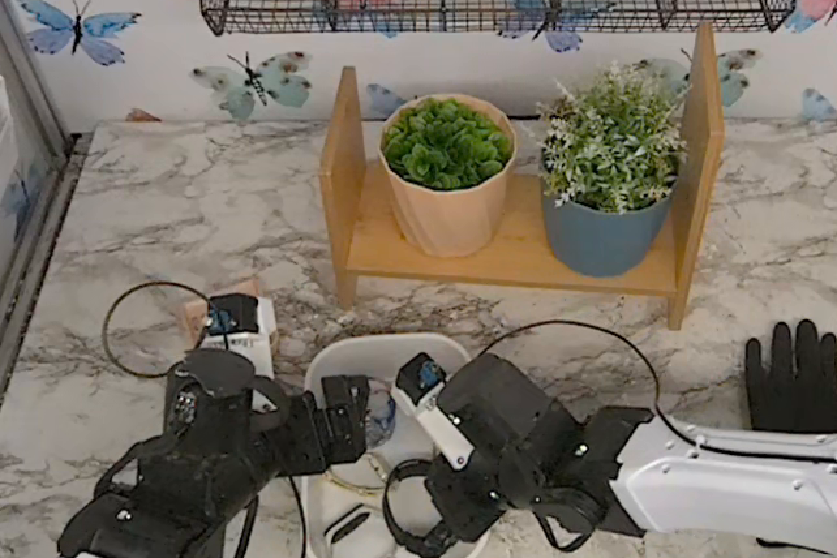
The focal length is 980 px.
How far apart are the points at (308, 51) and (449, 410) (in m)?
0.630
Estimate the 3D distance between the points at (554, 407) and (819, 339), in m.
0.437
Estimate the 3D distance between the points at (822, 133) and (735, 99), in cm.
11.6
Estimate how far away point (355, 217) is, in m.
1.043
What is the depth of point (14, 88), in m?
1.165
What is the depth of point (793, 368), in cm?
101.8
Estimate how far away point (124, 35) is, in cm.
114.7
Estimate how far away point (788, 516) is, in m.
0.544
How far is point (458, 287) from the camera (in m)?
1.084
